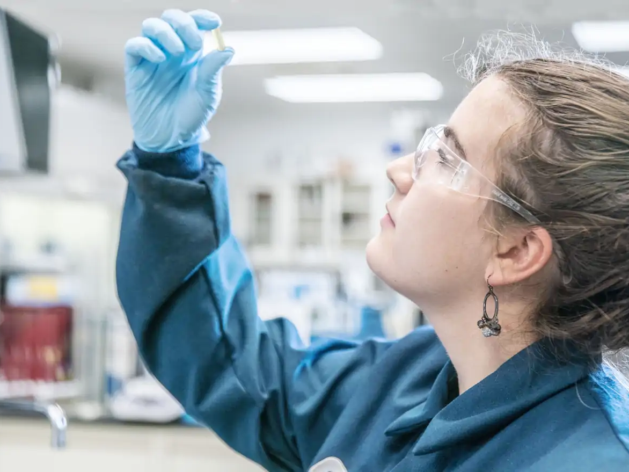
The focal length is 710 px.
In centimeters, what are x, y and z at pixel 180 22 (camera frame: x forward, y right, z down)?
(101, -19, -30)

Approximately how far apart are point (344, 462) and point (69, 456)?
1.45 metres

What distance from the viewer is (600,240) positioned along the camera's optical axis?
0.85 metres

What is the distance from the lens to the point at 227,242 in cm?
119

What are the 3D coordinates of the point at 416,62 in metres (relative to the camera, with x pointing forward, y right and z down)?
(2.57, 0.37, -0.63)

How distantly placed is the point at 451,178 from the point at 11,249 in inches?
153

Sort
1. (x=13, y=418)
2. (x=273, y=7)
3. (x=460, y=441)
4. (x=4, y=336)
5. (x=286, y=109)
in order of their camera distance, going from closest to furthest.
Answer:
(x=460, y=441) < (x=273, y=7) < (x=13, y=418) < (x=4, y=336) < (x=286, y=109)

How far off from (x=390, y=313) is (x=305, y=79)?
1913 mm

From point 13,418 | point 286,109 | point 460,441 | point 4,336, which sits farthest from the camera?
point 286,109

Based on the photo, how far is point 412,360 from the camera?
3.72ft

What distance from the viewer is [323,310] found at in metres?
4.71

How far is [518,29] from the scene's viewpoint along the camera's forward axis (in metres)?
1.08

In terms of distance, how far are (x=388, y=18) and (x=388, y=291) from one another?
16.0ft

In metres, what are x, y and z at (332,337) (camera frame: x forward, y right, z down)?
(1.28, 0.03, 0.18)

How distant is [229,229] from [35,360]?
283cm

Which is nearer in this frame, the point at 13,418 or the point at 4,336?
the point at 13,418

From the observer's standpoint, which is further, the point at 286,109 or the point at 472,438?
the point at 286,109

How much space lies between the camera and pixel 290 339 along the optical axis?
3.98 feet

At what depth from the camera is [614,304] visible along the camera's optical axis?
0.88m

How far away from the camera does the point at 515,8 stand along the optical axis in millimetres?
1002

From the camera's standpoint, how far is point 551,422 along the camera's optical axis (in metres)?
0.83

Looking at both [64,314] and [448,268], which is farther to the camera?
[64,314]

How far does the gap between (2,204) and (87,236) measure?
59 cm
